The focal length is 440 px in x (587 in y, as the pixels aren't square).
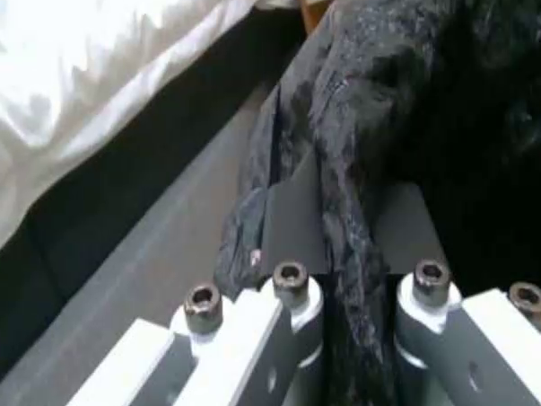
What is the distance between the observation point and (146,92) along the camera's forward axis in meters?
0.579

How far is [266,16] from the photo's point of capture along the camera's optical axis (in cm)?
95.7

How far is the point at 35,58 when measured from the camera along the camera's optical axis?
436 millimetres

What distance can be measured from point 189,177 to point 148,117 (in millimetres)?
114

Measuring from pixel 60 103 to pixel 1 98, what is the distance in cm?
6.1

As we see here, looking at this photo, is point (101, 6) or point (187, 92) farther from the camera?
point (187, 92)

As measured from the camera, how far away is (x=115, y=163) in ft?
1.897

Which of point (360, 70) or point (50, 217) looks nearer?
point (360, 70)

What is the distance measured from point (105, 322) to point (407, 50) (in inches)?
18.91

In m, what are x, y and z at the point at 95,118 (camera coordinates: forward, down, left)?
(0.509, -0.073, 0.199)

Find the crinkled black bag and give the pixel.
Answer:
(349, 234)

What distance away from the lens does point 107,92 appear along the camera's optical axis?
20.41 inches

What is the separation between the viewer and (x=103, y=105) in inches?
20.38

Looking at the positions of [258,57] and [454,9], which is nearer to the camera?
[454,9]

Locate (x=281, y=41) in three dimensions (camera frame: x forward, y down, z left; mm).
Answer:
(1036, -290, -26)

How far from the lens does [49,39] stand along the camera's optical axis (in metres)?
0.450

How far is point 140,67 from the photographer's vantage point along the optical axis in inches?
22.29

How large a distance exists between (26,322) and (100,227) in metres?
0.119
